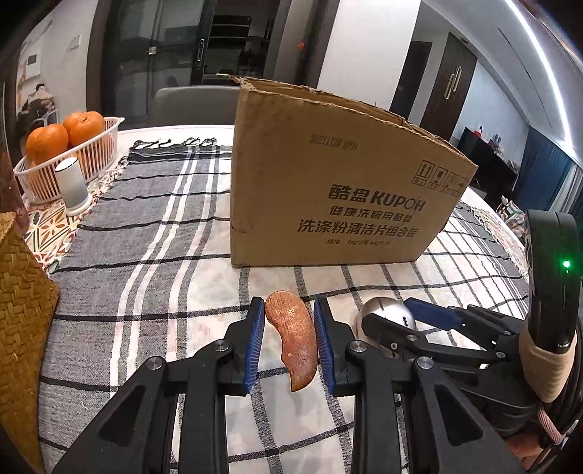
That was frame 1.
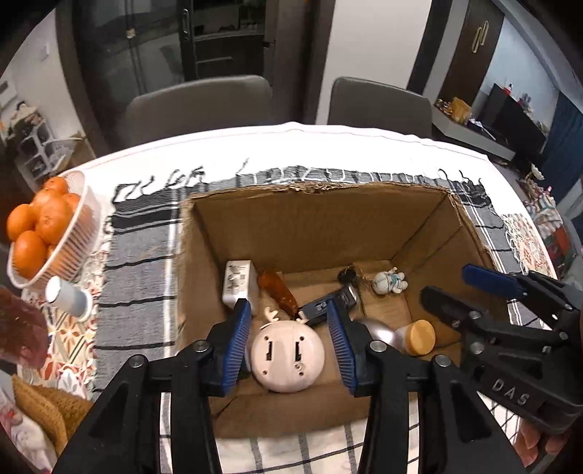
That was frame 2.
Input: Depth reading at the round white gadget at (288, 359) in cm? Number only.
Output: 18
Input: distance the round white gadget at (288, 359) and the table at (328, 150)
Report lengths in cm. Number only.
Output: 39
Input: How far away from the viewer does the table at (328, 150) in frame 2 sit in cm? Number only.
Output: 42
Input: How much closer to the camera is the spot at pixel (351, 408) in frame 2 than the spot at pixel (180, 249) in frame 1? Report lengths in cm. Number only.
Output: 9
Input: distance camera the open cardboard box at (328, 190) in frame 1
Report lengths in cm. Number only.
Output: 15
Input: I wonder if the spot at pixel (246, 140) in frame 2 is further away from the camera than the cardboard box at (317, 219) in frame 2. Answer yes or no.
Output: yes
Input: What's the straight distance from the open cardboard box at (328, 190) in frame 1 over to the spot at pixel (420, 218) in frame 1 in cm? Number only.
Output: 11
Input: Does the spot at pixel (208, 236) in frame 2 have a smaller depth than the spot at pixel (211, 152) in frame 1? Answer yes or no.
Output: yes
